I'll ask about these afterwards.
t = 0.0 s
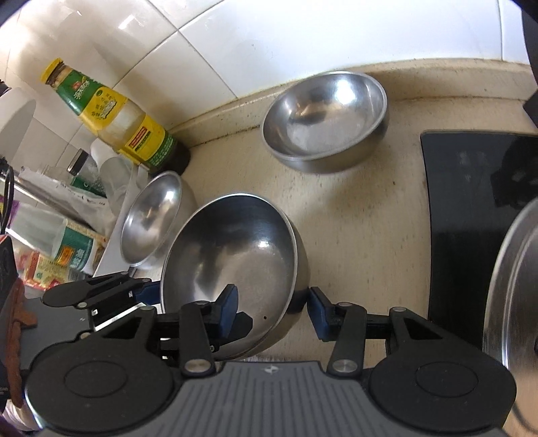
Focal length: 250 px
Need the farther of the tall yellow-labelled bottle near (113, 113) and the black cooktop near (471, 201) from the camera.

the tall yellow-labelled bottle

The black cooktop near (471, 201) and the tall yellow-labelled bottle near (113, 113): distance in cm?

~38.4 cm

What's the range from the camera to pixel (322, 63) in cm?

~21.5 cm

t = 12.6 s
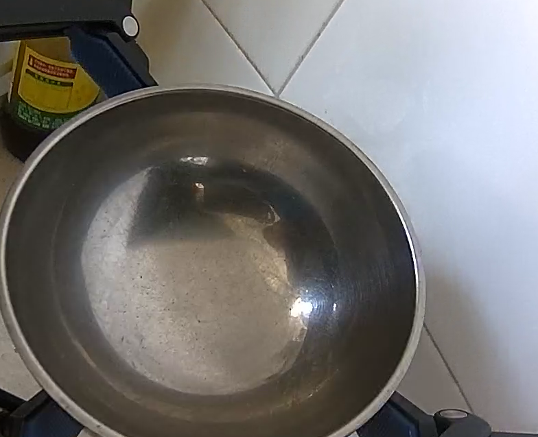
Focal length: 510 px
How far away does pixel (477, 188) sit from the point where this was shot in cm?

~22.6 cm

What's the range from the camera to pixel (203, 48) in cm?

~37.0 cm

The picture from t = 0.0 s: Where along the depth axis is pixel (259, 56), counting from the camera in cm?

~22.0 cm

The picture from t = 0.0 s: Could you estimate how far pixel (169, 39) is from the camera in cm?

~20.1 cm

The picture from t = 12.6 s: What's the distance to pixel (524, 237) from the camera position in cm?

~20.9 cm

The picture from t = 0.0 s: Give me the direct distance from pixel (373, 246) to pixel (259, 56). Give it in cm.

~22.2 cm

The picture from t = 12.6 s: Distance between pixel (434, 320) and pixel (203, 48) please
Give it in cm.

~25.4 cm

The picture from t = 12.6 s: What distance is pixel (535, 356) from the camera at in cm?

~20.8 cm

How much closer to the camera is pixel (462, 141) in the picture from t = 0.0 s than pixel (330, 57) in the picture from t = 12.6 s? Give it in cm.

11.8 cm

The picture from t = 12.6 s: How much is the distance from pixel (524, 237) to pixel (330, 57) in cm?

~14.6 cm

